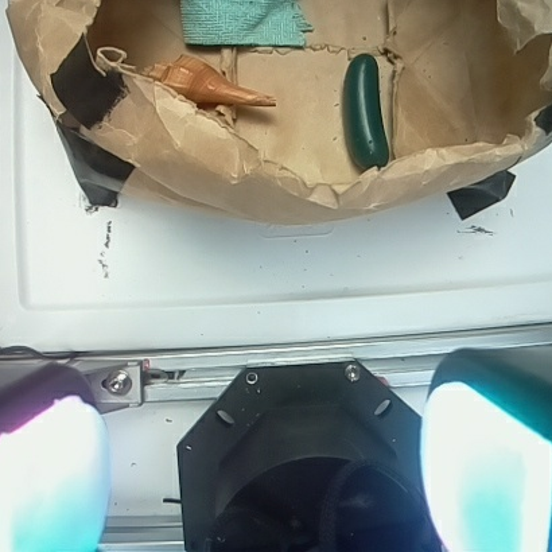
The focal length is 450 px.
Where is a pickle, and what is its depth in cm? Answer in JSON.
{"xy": [366, 109], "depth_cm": 26.7}
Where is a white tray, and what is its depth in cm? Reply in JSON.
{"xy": [310, 296], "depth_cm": 27.8}
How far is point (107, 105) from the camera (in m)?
0.171
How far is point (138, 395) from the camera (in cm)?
26.9
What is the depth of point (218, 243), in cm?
28.1
